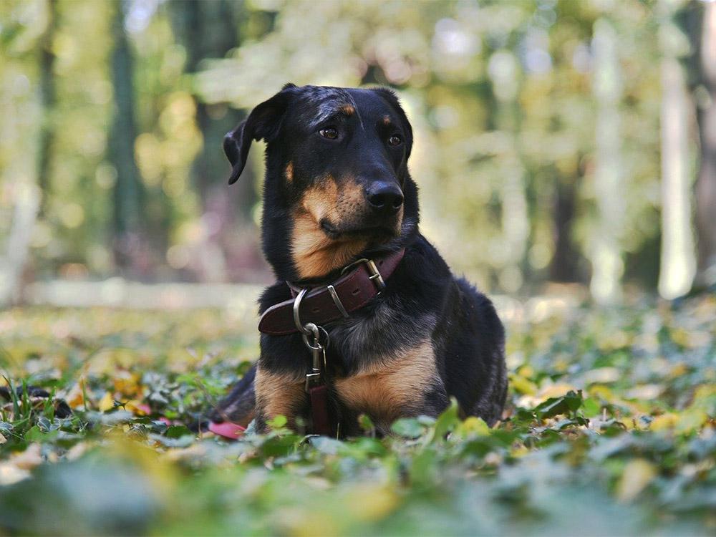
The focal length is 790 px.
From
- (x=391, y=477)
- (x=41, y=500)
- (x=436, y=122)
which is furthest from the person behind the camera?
(x=436, y=122)

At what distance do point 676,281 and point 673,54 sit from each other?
472 cm

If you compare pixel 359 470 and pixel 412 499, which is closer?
pixel 412 499

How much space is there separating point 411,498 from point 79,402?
3.21 m

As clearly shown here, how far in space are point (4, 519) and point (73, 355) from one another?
5984mm

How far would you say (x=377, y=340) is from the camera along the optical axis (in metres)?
3.83

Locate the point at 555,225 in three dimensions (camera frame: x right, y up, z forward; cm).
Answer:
(805, 177, 3241)

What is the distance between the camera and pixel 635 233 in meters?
30.9

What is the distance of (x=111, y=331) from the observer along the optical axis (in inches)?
511

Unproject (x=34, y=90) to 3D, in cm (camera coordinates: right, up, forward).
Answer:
(-741, 407, 1816)

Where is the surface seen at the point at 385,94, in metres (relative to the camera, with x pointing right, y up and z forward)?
(0.16, 1.03, 4.69)

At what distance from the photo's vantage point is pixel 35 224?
1812cm

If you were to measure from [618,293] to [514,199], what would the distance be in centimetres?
730

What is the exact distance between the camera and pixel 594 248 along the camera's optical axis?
22.9 m

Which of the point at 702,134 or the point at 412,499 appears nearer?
the point at 412,499

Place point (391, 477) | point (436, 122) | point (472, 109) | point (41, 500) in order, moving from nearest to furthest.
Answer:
point (41, 500), point (391, 477), point (436, 122), point (472, 109)

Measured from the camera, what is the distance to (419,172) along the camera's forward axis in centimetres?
2431

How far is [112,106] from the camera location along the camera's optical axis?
95.7 ft

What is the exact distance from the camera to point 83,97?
31344 mm

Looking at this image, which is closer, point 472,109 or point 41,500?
point 41,500

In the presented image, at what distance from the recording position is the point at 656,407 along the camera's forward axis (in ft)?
16.8

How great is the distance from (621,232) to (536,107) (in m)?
11.3

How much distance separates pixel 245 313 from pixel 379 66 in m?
9.31
